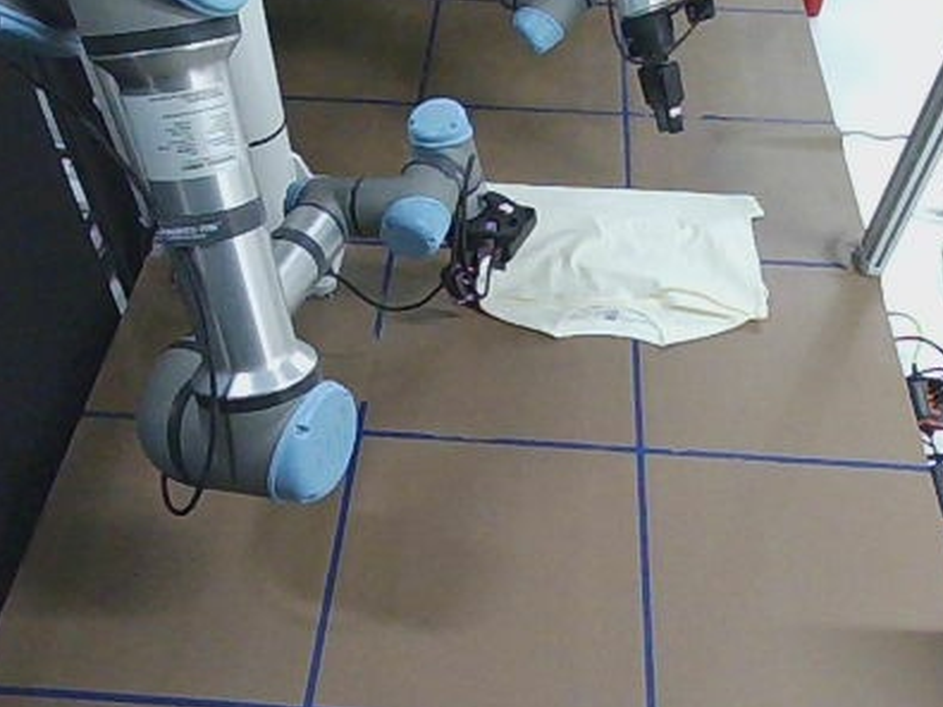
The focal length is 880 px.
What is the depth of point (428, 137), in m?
1.068
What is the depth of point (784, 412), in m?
1.279
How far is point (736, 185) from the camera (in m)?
1.575
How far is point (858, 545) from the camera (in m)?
1.151
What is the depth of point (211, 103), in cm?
66.5
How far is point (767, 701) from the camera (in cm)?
103.0
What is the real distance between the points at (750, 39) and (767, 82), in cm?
15.8
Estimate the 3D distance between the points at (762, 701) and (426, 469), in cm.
52.0
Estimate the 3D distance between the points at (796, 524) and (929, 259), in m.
0.760
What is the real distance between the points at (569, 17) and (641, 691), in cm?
103.6
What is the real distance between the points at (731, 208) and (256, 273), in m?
1.022
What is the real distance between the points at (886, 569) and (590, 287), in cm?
60.8
